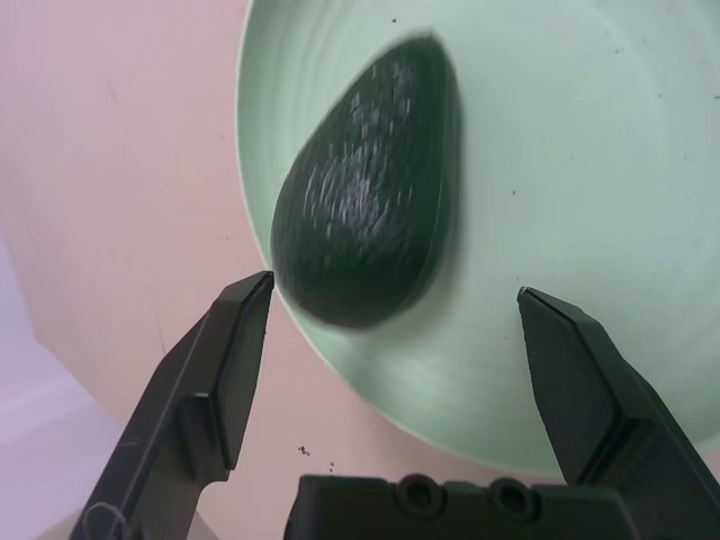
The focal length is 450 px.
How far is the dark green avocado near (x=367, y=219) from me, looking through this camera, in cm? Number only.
10.0
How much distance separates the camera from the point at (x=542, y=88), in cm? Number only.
12.1
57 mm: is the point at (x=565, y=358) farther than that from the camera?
yep
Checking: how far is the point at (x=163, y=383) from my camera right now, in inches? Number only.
3.2
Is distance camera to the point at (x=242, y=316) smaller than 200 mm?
yep
